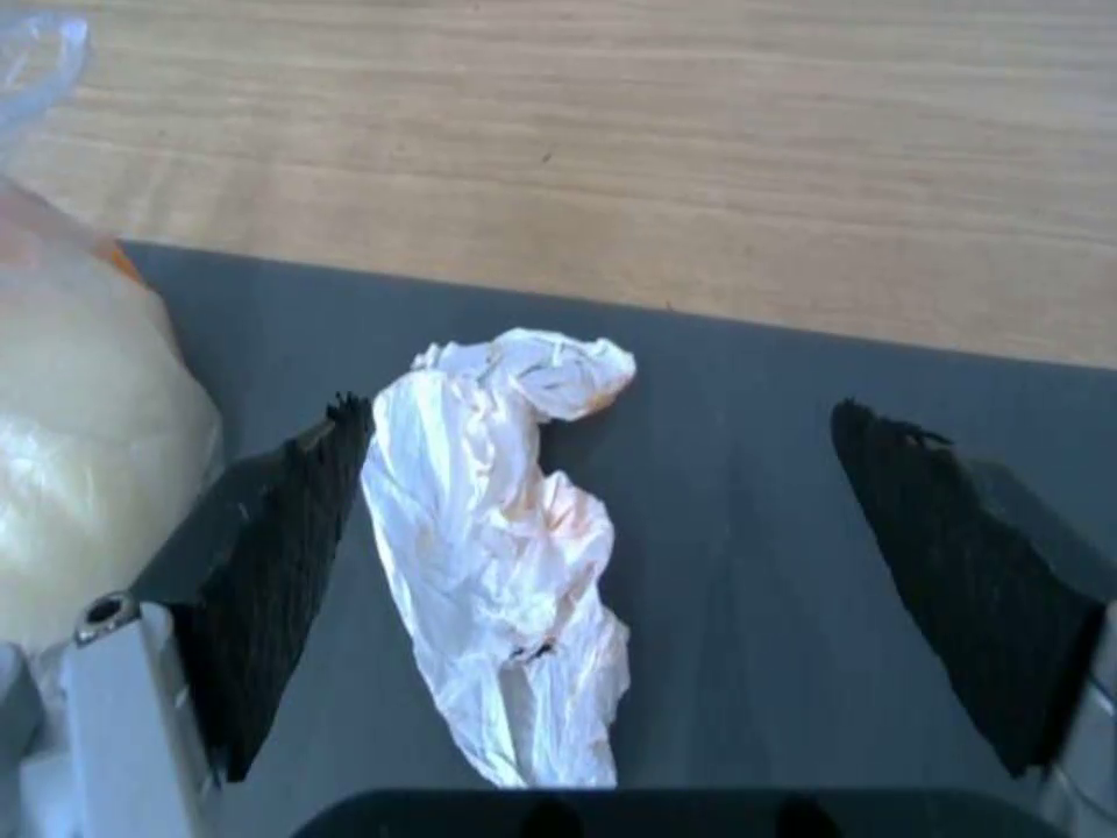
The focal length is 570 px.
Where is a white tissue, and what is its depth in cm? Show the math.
Position in the image: (495, 548)
Opposite edges: (379, 556), (607, 560)
Size in the image = sqrt((607 - 379)**2 + (560 - 556)**2) = 228 px
True size ~ 5.6 cm
Depth = focal length * true size / size in the image = 570 * 5.6 / 228 = 14.0 cm
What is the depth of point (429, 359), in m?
0.167
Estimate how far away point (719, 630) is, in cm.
14.7
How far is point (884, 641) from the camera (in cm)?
14.8
